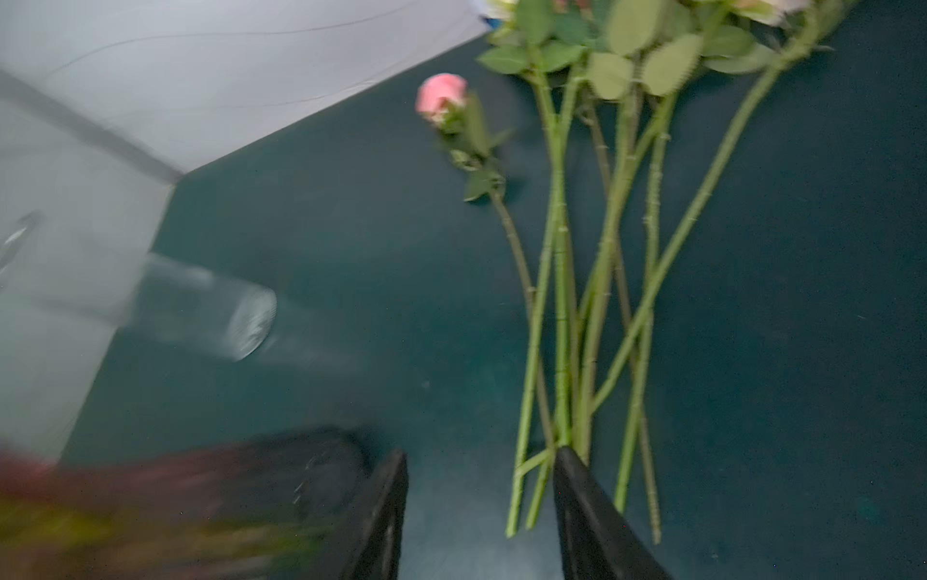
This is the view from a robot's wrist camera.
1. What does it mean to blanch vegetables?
Boil briefly, then cool in ice water
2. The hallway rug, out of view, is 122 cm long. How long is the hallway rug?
The hallway rug is 122 cm long.
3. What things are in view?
Long-stemmed flowers, a clear glass-like container, a blurry dark object and two gripper fingers are in view on a dark green surface.
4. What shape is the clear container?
Roughly cylindrical
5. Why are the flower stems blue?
They aren't blue; they're green.
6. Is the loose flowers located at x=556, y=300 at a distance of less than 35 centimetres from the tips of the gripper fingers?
yes
